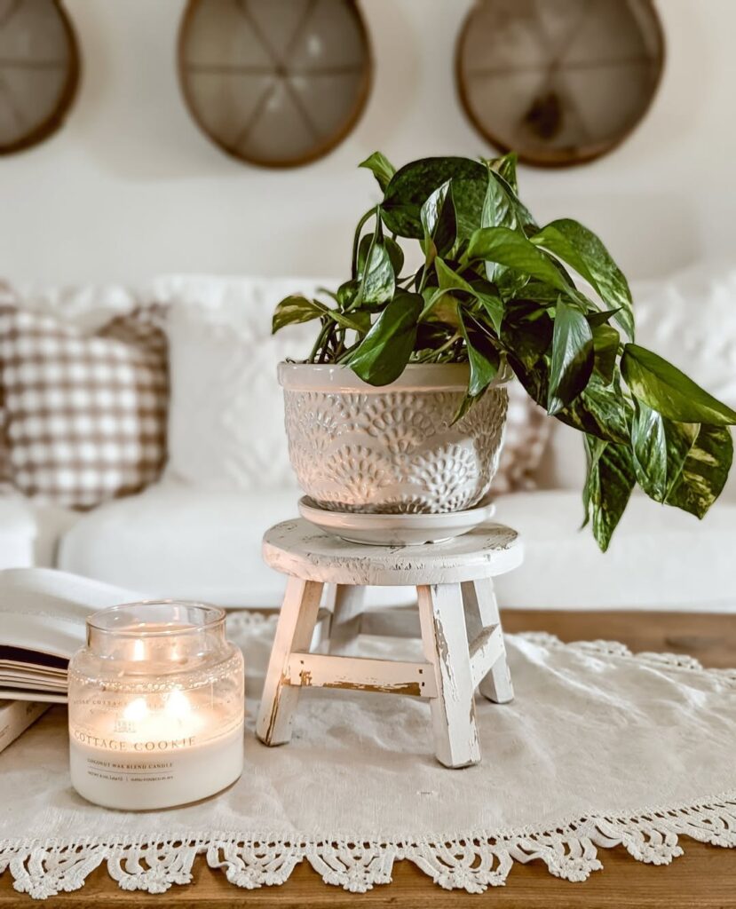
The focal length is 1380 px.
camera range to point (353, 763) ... 0.85 m
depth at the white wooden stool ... 0.84 m
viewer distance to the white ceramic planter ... 0.82 m
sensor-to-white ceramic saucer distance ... 0.84 m
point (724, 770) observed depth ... 0.84 m
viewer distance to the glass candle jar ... 0.79 m
